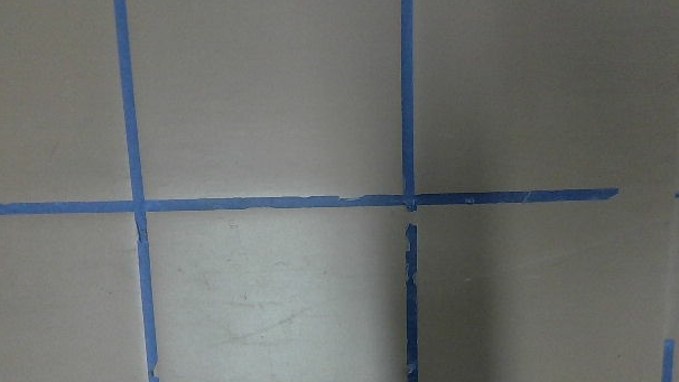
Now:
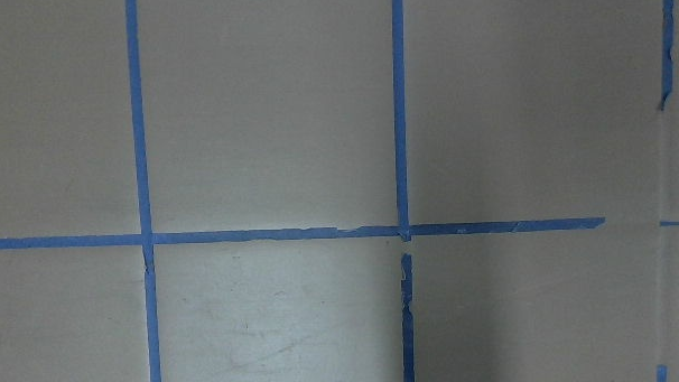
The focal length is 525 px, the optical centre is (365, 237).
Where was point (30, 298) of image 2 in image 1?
[18, 267]
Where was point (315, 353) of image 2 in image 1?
[316, 325]
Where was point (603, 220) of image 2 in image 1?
[616, 191]
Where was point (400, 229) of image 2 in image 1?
[405, 198]
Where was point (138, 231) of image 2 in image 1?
[129, 197]
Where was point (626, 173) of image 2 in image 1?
[644, 141]
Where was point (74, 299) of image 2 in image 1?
[64, 268]
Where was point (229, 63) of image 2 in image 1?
[224, 17]
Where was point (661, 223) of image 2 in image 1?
[677, 195]
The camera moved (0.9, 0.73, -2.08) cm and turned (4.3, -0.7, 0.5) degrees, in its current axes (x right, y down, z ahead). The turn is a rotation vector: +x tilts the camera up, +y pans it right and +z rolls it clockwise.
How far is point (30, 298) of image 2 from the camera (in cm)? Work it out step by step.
Same point in image 1: (18, 267)
Lens distortion: small
Corrected for the turn = (18, 267) rotated by (-4.3, 0.7, -0.5) degrees = (25, 309)
Disparity in y = 309 - 298 = 11 px
Pixels from centre = 309 - 237 = 72 px
Depth = (focal length · move down - pixels from centre · move ahead) / disparity = (525 · 0.73 - 72 · (-2.08)) / 11 = (383.25 - (-149.76)) / 11 = 533.01 / 11 = 48.5 cm
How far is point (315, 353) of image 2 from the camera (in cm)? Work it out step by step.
Same point in image 1: (316, 325)
Lens distortion: small
Corrected for the turn = (316, 325) rotated by (-4.3, 0.7, -0.5) degrees = (323, 366)
Disparity in y = 366 - 353 = 13 px
Pixels from centre = 366 - 237 = 129 px
Depth = (focal length · move down - pixels from centre · move ahead) / disparity = (525 · 0.73 - 129 · (-2.08)) / 13 = (383.25 - (-268.32)) / 13 = 651.57 / 13 = 50.1 cm
